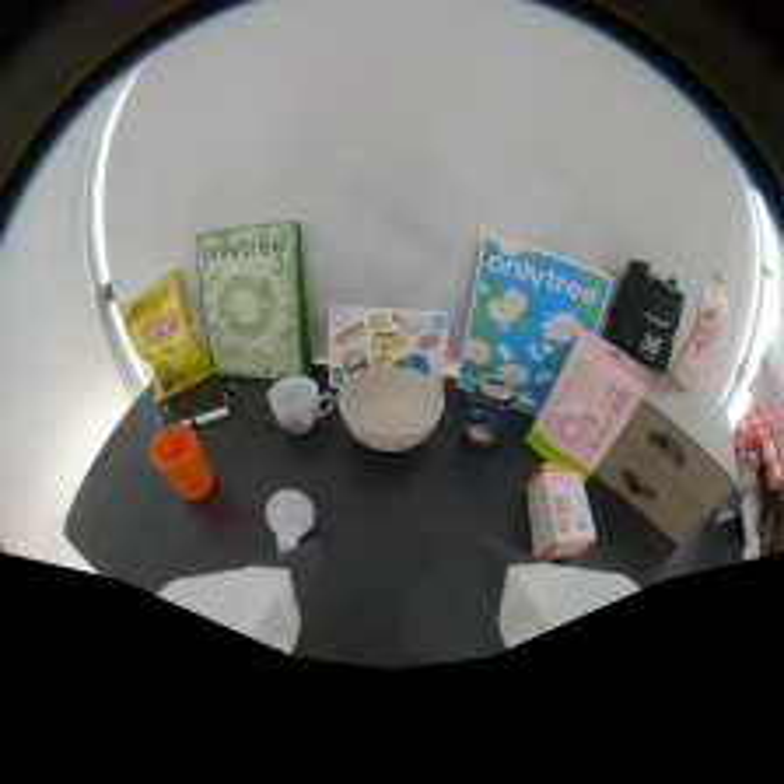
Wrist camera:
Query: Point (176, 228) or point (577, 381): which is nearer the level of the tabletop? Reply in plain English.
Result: The one that's lower is point (577, 381).
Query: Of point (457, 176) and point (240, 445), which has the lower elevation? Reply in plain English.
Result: Of point (457, 176) and point (240, 445), point (240, 445) is lower.
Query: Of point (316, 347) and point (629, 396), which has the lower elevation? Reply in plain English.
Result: Of point (316, 347) and point (629, 396), point (316, 347) is lower.
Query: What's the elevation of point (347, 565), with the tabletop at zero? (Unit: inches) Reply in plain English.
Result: Relative to the tabletop, the height of point (347, 565) is 0.0 inches.
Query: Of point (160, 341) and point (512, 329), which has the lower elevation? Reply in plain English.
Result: The one that's lower is point (160, 341).
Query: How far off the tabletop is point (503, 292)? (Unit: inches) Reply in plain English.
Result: Measured up from the tabletop, point (503, 292) is at 8.1 inches.
